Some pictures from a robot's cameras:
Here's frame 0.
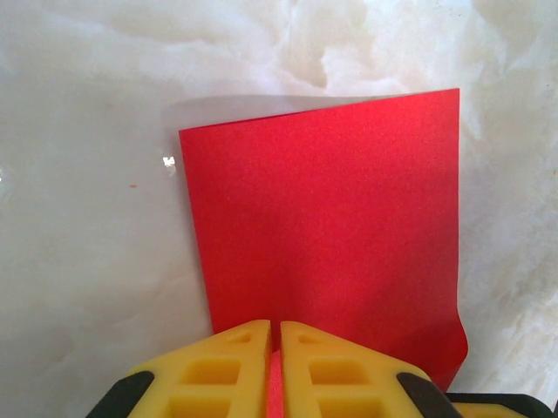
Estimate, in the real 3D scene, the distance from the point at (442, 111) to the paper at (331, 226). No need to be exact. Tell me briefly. That's roughly 5 cm.
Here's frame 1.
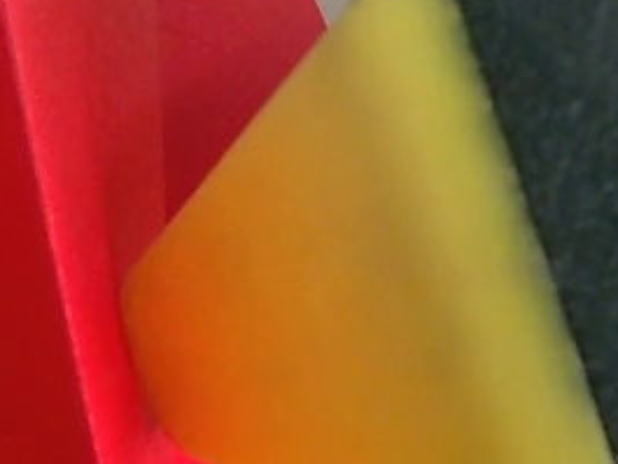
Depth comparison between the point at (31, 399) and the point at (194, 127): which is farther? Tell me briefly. The point at (194, 127) is further.
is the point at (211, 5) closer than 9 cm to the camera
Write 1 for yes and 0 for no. 0
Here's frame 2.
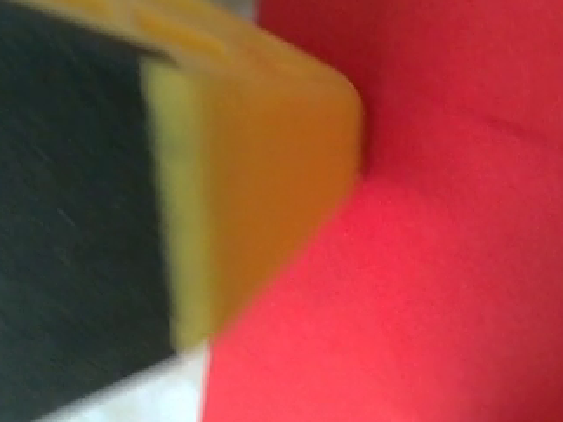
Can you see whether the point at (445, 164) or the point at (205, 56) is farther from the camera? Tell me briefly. The point at (445, 164) is further away.
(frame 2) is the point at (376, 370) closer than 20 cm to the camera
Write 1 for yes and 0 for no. 1
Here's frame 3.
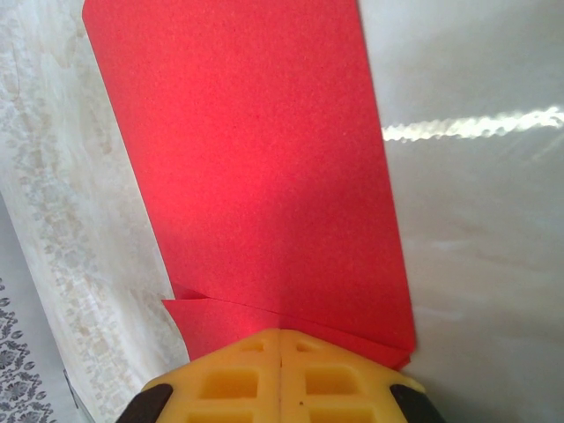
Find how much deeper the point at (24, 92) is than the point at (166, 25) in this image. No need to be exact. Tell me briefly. Roughly 13 cm farther from the camera.
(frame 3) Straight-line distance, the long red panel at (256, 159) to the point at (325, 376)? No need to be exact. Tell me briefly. About 5 cm.
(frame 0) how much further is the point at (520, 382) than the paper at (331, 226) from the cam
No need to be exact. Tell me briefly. by 8 cm
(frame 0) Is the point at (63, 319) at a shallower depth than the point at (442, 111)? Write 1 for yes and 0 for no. 1
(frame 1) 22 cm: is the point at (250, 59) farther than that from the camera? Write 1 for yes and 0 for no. 0
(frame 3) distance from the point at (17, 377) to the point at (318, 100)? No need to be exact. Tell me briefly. approx 68 cm
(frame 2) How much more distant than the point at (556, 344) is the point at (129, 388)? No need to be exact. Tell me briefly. Depth difference is 8 cm.
